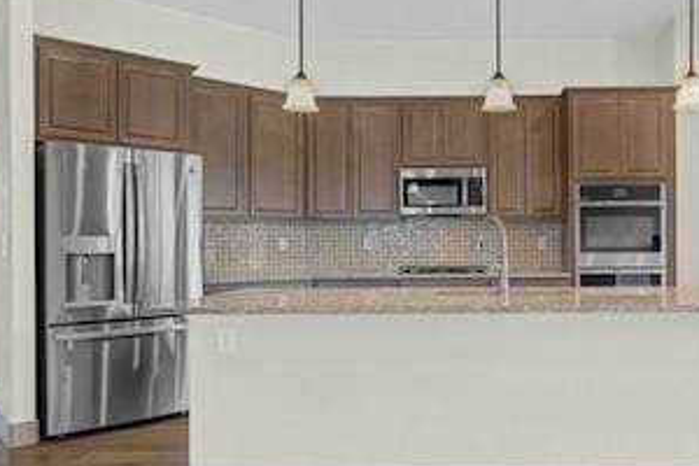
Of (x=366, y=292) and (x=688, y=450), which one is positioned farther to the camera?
(x=366, y=292)

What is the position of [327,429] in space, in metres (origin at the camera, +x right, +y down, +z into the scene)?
(-0.08, 0.89, 3.33)

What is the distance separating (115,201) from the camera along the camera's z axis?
4.82 metres

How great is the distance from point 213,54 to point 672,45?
144 inches

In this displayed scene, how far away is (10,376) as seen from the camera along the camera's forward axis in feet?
15.0

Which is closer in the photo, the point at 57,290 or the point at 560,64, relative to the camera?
the point at 57,290

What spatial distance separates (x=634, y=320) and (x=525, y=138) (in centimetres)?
299

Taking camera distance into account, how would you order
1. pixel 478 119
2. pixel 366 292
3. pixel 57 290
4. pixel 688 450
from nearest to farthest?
pixel 688 450
pixel 366 292
pixel 57 290
pixel 478 119

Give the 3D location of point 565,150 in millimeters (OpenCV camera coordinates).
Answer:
(1738, -668, 5610)

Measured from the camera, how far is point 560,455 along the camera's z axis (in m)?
3.12

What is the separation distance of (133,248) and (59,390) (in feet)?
3.06

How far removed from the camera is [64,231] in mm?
4640

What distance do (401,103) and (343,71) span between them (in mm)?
676

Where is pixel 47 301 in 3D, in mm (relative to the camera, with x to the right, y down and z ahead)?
(-1696, 401, 4606)

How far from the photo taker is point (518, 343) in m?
3.18

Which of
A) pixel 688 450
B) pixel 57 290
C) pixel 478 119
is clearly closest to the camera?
pixel 688 450

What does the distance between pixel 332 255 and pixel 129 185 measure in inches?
78.3

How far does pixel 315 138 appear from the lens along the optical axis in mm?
6198

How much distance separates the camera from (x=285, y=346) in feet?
11.0

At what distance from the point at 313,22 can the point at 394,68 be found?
0.81m

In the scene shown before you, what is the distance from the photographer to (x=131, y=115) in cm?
503

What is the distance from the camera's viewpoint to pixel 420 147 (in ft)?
19.7
